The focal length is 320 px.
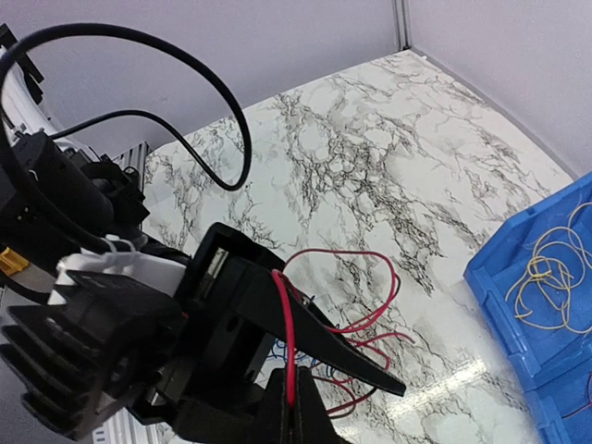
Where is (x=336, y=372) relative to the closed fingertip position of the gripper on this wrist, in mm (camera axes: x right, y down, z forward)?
(52, 118, 233)

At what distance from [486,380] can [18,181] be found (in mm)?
413

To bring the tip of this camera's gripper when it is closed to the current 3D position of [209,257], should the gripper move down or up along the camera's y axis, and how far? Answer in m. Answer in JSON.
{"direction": "up", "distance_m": 0.034}

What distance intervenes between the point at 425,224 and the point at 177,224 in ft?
1.307

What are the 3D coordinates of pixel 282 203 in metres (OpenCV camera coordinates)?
(-0.009, -0.026, 0.495)

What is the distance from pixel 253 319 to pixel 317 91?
0.635 m

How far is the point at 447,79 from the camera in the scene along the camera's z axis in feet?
1.903

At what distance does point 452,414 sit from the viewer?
0.858 feet

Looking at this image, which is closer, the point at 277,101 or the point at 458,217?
the point at 458,217

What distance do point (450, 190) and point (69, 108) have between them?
32.05 inches

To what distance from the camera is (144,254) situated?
146 mm

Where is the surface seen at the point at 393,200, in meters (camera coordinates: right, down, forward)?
(0.151, -0.028, 0.442)

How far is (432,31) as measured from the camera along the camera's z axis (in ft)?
1.979

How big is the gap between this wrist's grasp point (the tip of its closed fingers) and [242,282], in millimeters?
47

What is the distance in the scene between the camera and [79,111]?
625 millimetres

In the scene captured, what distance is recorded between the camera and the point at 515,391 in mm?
250

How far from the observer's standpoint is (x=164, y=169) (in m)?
0.645

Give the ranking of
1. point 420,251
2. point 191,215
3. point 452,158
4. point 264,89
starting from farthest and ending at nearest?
point 264,89 → point 191,215 → point 452,158 → point 420,251

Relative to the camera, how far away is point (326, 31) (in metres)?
0.677

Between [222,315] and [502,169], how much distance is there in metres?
0.478

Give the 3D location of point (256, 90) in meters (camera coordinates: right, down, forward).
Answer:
(-0.079, -0.321, 0.745)

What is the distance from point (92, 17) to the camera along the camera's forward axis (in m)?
0.485

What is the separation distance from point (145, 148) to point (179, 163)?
0.179 metres

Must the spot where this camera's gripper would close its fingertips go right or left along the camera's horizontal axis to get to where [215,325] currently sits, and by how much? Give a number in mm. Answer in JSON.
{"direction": "left", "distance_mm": 33}

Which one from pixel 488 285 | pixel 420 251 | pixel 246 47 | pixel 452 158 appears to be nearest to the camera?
pixel 488 285

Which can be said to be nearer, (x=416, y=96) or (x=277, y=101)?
(x=416, y=96)

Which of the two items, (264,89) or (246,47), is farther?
(264,89)
